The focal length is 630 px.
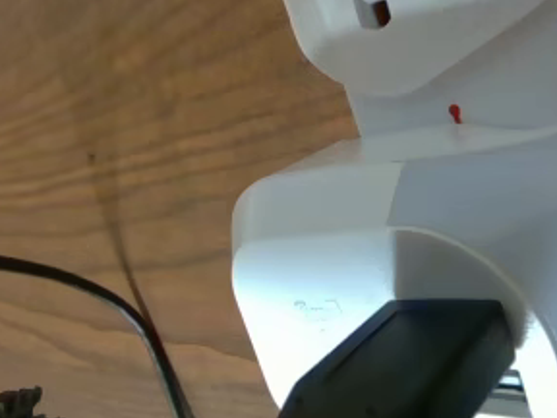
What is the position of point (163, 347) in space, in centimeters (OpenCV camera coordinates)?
(-4.3, 5.2, 24.2)

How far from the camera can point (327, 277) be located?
88mm

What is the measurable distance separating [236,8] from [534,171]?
0.340 feet

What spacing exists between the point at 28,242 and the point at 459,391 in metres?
0.254

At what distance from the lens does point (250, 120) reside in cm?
16.8

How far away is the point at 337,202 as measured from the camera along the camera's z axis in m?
0.087

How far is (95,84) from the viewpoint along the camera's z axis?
206mm

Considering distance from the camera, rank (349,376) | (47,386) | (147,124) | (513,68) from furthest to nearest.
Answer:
(47,386) → (147,124) → (513,68) → (349,376)

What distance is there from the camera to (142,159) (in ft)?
0.676

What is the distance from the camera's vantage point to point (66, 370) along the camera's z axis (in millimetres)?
309

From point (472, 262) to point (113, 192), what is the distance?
172mm

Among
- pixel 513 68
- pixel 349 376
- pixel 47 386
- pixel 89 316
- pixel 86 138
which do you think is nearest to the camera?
pixel 349 376

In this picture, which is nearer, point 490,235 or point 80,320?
point 490,235

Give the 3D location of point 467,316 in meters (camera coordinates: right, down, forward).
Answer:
(0.021, 0.012, 0.070)

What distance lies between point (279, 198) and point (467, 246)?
3.3 centimetres

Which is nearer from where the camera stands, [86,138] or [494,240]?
[494,240]

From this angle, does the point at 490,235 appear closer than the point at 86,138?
Yes

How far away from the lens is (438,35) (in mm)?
96

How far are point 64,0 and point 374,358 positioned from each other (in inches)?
6.83

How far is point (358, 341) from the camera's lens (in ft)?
0.234

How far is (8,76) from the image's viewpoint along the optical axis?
0.781ft

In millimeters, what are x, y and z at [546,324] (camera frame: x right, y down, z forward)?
(30, 13, 68)
